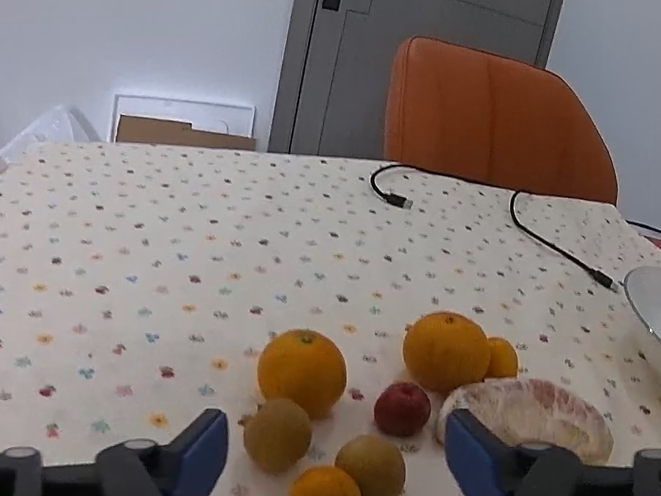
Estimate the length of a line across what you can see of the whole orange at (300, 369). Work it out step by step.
Real span: about 3.9 cm
Endpoints: (262, 352), (344, 388)
Apparent span = sqrt((344 - 262)^2 + (388 - 352)^2) = 90 px
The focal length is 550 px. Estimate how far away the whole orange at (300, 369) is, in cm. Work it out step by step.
Distance from the camera = focal length * real span / apparent span = 550 * 3.9 / 90 = 23.8 cm
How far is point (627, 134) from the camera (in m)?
1.339
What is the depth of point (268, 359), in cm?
23.0
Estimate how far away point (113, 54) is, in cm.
153.4
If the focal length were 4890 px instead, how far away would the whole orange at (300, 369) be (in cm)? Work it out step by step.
Distance from the camera = focal length * real span / apparent span = 4890 * 3.9 / 90 = 211.9 cm
